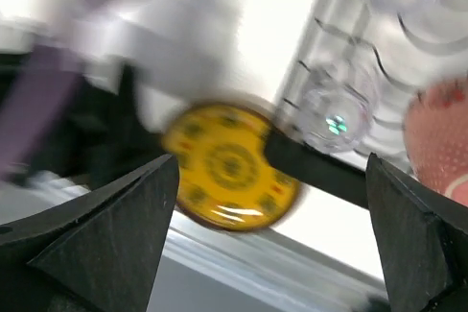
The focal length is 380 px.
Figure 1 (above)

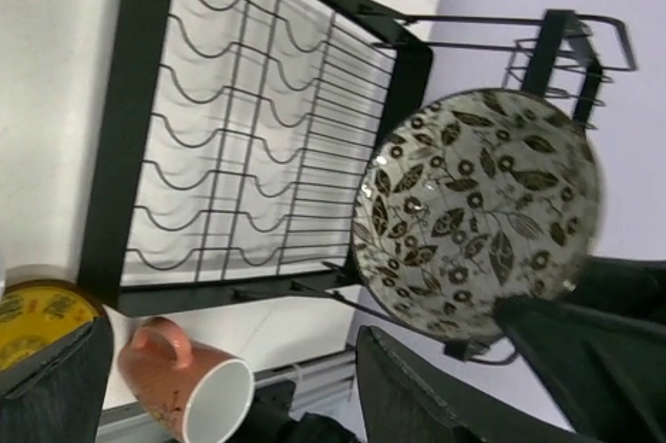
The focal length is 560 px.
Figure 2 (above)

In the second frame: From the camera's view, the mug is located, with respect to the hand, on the left.
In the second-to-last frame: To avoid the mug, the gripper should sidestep left.
